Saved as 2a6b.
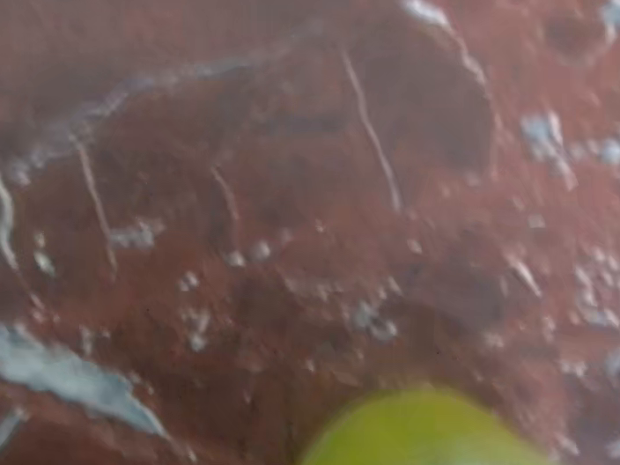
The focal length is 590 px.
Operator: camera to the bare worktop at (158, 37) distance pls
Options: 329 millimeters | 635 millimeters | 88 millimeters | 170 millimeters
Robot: 88 millimeters
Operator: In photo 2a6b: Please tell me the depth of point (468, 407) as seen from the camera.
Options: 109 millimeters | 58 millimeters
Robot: 109 millimeters
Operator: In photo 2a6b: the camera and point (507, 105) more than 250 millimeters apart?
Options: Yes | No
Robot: No
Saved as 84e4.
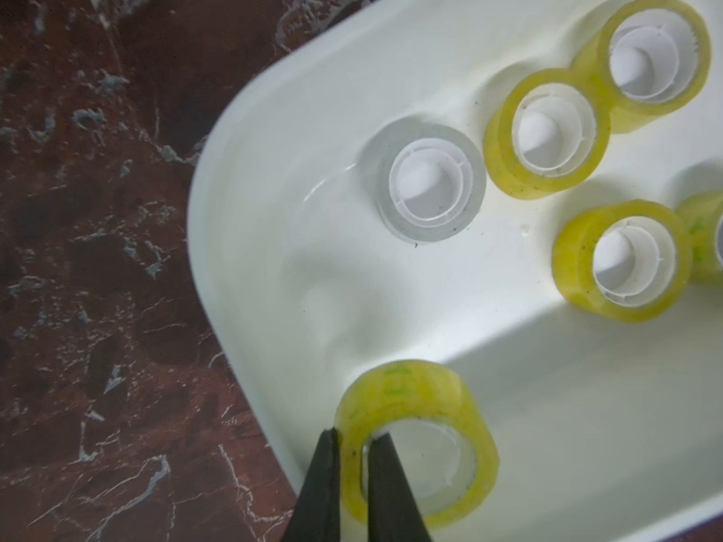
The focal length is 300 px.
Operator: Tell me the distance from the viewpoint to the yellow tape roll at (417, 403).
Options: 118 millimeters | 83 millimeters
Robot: 83 millimeters
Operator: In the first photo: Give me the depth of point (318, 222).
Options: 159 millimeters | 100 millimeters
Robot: 100 millimeters
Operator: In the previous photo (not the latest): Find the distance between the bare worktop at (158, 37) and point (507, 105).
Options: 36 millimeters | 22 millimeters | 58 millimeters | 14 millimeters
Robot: 58 millimeters
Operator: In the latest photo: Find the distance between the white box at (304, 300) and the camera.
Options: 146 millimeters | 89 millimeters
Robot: 146 millimeters
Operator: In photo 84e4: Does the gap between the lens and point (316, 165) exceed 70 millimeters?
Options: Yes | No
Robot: Yes
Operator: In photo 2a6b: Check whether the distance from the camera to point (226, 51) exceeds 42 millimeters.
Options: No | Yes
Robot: Yes
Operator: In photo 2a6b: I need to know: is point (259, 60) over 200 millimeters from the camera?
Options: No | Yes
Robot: No
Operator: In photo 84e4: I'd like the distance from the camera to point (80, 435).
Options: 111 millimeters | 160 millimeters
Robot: 160 millimeters
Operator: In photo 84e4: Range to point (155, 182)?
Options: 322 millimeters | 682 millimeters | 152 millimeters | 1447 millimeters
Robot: 152 millimeters
